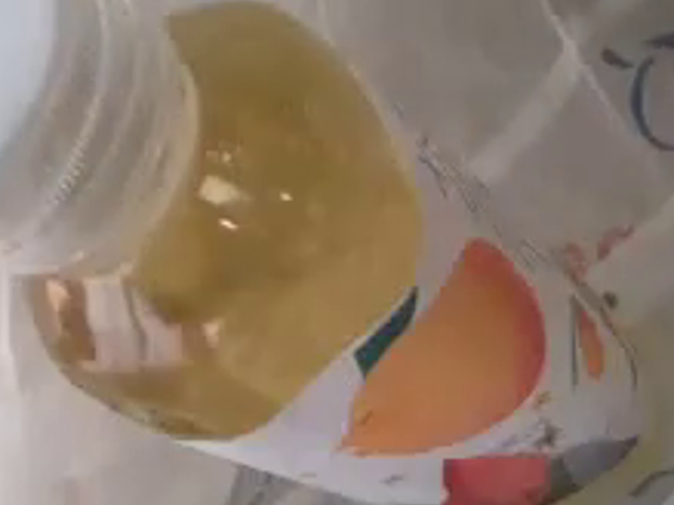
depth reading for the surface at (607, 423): 20.6 centimeters
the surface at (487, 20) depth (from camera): 27.3 centimeters
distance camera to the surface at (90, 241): 12.7 centimeters
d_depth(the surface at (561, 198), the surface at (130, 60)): 13.9 centimeters
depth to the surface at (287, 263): 13.8 centimeters
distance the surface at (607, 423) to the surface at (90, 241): 12.2 centimeters
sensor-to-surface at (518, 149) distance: 27.2 centimeters
